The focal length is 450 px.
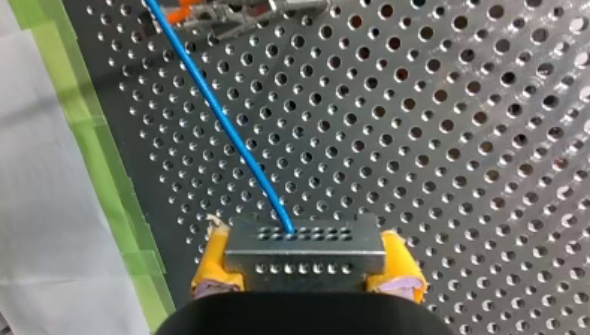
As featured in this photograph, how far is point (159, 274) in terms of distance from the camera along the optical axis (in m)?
0.422

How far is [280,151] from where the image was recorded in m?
0.338

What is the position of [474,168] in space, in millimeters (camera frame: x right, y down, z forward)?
(119, 1, 299)

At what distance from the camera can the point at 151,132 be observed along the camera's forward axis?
368 millimetres

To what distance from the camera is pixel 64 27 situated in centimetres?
35.9

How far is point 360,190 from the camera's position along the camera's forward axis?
0.329 metres

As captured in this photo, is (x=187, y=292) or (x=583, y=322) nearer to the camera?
(x=583, y=322)

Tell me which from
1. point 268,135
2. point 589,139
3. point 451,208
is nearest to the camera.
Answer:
point 589,139

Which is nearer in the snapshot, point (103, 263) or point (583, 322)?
point (583, 322)

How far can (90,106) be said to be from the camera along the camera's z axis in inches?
14.90

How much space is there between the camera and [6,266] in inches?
20.36

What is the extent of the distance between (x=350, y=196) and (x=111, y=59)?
21.4 centimetres

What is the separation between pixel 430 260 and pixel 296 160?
0.124 metres

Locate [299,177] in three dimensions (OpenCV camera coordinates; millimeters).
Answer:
(3, 7, 341)

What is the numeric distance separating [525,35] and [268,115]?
0.174 m

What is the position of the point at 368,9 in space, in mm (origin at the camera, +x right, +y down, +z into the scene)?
(46, -99, 286)

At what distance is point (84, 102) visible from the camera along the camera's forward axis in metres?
0.379

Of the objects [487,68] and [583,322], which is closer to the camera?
[487,68]

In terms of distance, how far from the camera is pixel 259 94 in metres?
0.328

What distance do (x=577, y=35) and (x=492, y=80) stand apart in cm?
4.9

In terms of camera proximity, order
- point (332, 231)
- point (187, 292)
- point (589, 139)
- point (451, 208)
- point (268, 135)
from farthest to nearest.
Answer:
point (187, 292) > point (268, 135) > point (451, 208) > point (589, 139) > point (332, 231)

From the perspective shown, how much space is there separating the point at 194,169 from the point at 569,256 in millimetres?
280

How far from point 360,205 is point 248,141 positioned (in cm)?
9.8
